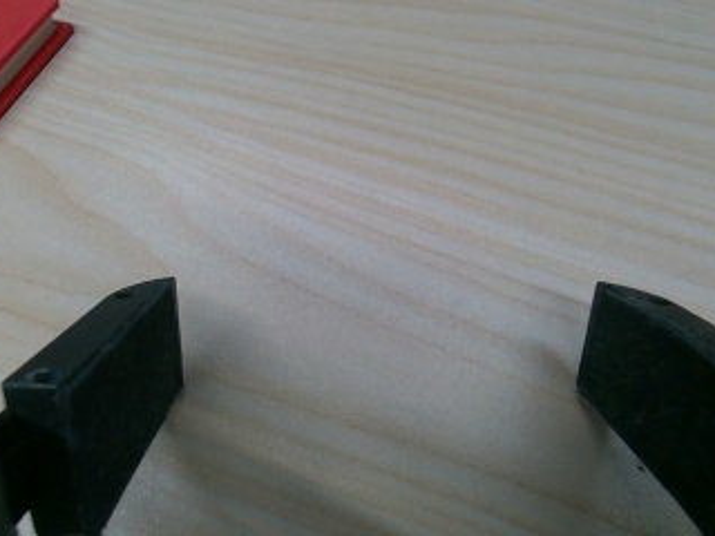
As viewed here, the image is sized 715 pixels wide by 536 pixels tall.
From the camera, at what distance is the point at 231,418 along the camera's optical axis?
0.095 meters

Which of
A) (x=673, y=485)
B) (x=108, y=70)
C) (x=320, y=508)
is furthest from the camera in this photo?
(x=108, y=70)

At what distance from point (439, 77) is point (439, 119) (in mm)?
17

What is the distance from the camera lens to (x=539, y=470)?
0.309 feet

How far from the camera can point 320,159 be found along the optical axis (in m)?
0.129

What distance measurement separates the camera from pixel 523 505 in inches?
3.58

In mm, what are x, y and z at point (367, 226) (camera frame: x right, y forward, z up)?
(2, 119, 10)

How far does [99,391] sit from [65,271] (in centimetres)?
6.1

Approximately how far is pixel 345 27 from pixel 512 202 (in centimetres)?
8.0

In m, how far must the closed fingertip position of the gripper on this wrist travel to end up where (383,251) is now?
0.011

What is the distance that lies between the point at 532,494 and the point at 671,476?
0.031 m

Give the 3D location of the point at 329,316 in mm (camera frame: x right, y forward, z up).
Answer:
(-6, 107, -11)

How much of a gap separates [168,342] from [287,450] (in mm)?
32

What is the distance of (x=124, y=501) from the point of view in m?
0.088

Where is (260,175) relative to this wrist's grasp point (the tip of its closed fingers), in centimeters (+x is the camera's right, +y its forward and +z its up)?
(-2.8, 1.3, 3.1)

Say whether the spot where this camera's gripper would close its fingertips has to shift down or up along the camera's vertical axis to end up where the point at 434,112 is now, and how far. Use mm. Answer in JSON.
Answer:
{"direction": "up", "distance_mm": 50}

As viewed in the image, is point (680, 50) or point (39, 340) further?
point (680, 50)

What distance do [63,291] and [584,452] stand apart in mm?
115

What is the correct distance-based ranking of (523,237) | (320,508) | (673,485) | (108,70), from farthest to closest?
(108,70) > (523,237) > (320,508) > (673,485)

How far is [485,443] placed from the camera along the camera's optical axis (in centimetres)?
9.6

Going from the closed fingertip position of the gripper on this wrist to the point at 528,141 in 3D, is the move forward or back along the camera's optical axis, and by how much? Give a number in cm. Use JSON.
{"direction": "forward", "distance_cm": 2.2}

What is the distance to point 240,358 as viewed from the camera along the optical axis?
102 mm

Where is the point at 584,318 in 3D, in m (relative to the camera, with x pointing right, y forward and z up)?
(0.050, 0.110, -0.011)

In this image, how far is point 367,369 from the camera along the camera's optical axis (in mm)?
102

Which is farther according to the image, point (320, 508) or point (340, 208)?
point (340, 208)

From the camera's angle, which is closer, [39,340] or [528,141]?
[39,340]

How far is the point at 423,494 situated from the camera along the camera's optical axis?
0.091 m
